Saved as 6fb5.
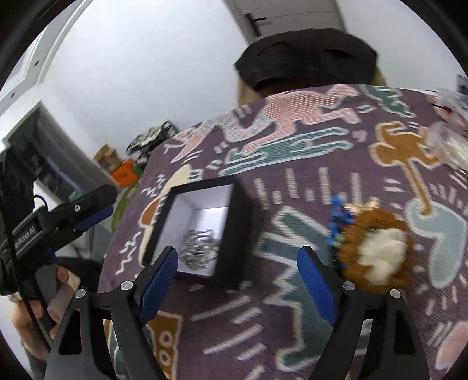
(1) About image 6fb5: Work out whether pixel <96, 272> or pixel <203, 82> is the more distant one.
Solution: pixel <203, 82>
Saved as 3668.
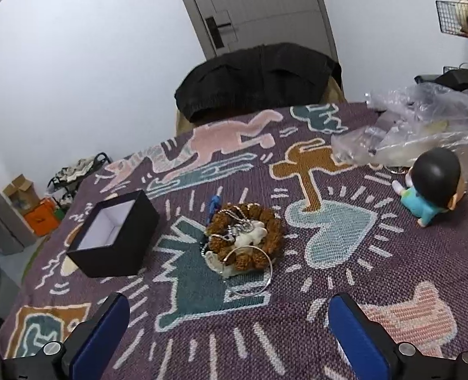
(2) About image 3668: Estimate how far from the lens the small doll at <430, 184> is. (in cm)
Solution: 19.9
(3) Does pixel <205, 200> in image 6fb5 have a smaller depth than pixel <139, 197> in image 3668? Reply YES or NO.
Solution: YES
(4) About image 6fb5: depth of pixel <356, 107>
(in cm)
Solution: 26.7
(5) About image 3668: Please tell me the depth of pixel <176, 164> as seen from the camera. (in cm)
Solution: 54.5
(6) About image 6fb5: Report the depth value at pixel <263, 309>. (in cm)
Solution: 15.5
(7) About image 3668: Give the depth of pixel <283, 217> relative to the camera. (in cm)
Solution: 31.5
